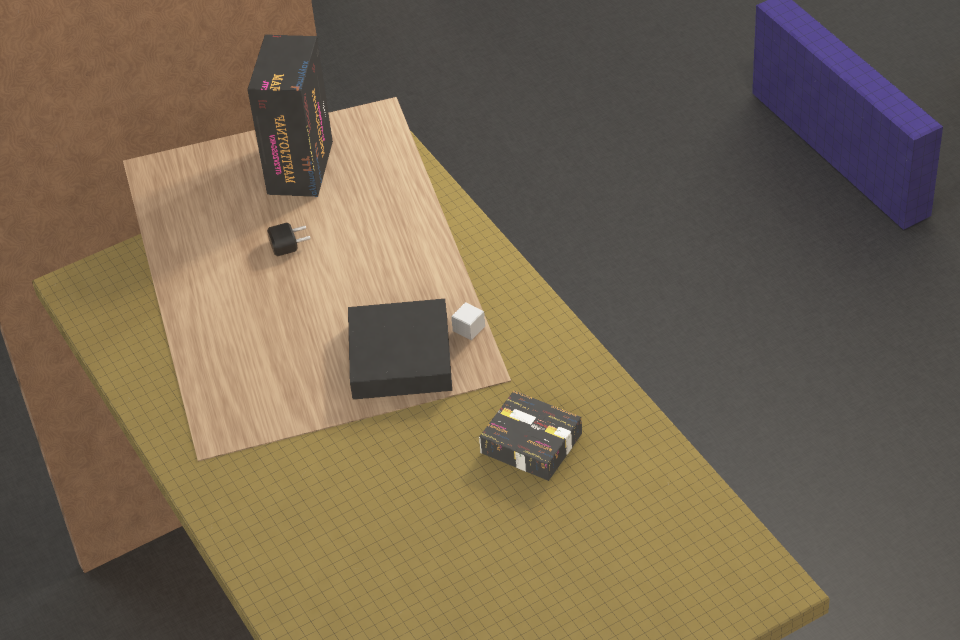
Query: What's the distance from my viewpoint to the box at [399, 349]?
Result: 2.28m.
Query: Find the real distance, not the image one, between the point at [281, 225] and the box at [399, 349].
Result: 0.26m.
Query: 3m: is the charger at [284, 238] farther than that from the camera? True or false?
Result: False.
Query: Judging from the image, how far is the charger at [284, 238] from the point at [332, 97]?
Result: 1.60m.
